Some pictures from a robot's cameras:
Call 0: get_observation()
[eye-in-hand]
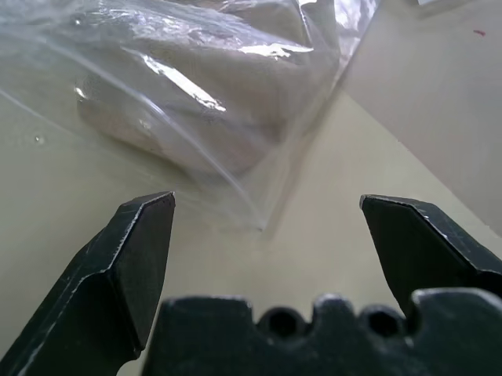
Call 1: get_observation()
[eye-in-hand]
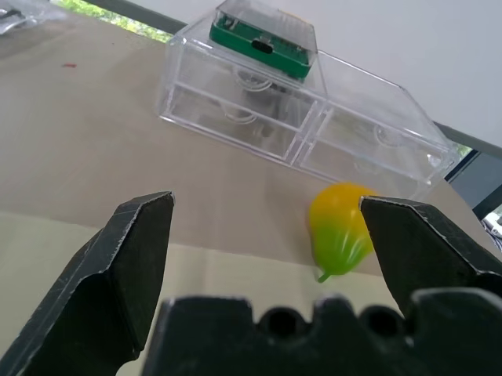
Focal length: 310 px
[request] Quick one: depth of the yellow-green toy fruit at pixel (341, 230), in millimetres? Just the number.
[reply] 236
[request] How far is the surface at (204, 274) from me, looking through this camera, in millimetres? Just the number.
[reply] 206
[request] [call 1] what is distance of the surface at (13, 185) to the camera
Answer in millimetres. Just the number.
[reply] 203
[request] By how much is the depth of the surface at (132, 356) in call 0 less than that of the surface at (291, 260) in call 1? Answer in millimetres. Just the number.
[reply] 177
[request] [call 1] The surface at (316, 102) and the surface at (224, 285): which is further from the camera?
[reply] surface at (316, 102)
